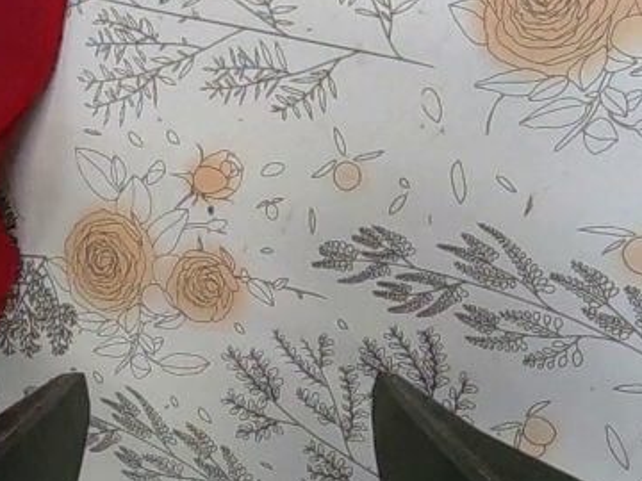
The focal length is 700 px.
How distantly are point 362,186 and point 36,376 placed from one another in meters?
0.156

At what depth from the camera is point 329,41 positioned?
231 millimetres

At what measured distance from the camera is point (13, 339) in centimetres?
27.7

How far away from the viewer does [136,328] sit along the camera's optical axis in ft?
0.850

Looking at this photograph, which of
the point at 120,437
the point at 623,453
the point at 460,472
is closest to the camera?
the point at 460,472

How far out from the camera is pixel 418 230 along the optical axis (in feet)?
0.743

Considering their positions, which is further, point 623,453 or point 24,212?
point 24,212

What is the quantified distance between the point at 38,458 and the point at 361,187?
147 millimetres

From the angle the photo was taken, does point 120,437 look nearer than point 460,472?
No

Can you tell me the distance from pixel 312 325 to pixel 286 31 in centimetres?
9.7

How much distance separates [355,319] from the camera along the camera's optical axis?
0.769 feet

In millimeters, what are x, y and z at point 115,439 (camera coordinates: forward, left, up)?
(266, 82, -79)

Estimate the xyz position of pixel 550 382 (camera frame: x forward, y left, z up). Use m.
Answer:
(0.218, -0.069, -0.043)

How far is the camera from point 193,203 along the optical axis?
0.815 ft

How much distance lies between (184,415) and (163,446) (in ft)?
0.054

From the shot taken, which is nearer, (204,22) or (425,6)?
(425,6)

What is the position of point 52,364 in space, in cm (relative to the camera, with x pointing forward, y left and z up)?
(27.2, 10.9, -5.0)

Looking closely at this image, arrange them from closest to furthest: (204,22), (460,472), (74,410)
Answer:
(460,472) < (74,410) < (204,22)

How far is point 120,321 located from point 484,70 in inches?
6.07

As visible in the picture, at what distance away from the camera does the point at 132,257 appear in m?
0.258

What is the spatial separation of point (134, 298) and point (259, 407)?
63 mm

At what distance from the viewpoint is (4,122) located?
0.264m

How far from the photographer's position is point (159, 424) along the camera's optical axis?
0.259m
